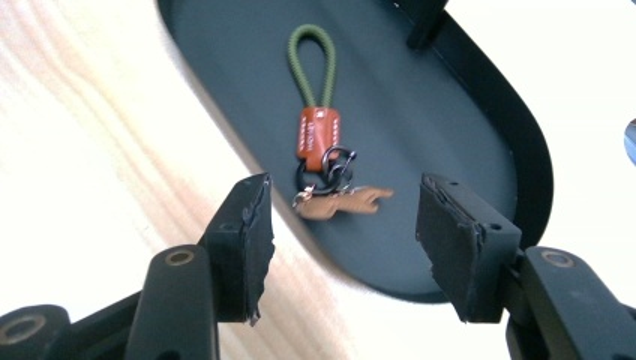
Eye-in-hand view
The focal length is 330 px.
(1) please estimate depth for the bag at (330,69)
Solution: The camera can't see the bag from here.
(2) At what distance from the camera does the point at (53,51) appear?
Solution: About 21.4 cm.
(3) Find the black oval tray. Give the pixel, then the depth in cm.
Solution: (465,96), 22.6 cm
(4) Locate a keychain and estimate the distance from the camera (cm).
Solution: (323,141), 20.3 cm
